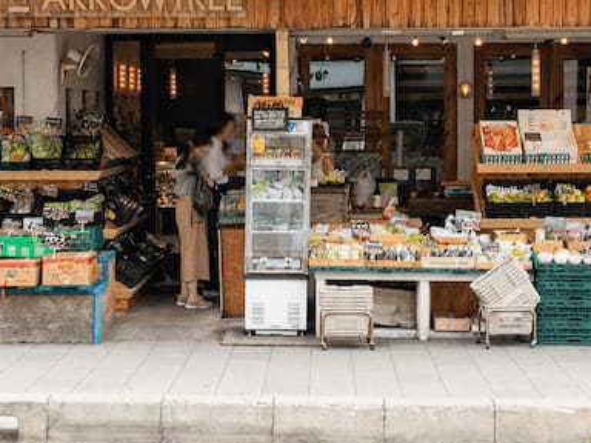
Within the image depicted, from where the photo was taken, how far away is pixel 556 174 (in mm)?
12652

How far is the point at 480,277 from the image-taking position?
10290 mm

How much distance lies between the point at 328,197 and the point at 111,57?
4.23m

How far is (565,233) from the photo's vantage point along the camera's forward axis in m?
11.7

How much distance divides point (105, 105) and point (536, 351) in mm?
7431

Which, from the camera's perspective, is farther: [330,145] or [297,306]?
[330,145]

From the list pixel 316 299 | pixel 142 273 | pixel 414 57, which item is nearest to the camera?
pixel 316 299

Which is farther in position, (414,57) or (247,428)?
(414,57)

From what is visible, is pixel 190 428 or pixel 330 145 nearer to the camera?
pixel 190 428

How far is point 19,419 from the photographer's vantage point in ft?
26.9

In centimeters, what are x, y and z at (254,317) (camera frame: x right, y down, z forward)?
(-39, 92, 1061)

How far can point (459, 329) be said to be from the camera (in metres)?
10.7

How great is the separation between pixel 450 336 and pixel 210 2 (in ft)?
13.4

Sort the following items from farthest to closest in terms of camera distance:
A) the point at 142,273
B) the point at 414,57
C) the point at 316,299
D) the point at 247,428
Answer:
the point at 414,57, the point at 142,273, the point at 316,299, the point at 247,428

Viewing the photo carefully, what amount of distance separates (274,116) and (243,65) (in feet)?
16.4

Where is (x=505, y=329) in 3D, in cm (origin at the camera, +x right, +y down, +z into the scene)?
(196, 101, 1024)

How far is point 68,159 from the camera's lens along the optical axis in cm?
1233

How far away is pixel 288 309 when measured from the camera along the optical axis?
10.6 metres

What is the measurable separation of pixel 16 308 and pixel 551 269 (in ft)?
16.6

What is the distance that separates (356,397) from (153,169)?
8.22 m

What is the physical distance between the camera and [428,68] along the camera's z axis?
1474 centimetres

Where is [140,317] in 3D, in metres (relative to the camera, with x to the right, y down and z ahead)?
(-1.64, 1.02, 11.78)

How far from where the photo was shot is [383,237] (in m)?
11.1
